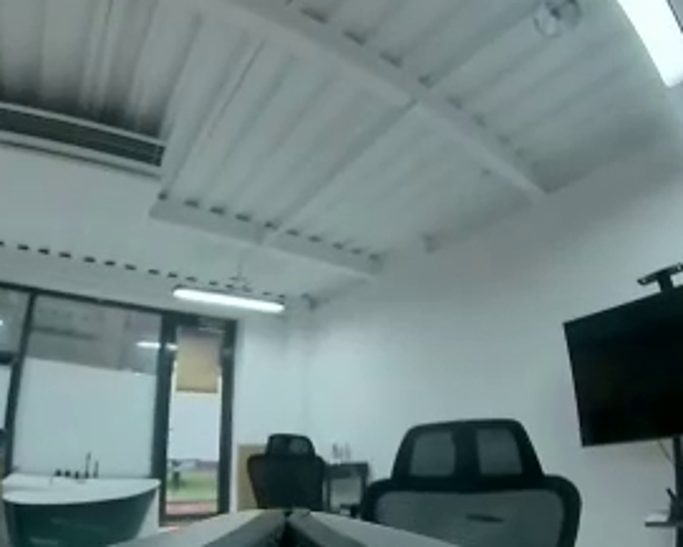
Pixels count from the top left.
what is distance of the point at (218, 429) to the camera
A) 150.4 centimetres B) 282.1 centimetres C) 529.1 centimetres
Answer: C)
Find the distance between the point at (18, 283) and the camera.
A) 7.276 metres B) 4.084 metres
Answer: B)
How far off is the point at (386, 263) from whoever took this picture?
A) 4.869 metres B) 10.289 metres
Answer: A)
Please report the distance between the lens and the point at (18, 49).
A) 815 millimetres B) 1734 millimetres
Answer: B)
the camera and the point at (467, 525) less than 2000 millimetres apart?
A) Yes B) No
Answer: A)
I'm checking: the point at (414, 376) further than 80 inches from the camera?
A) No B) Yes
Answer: B)
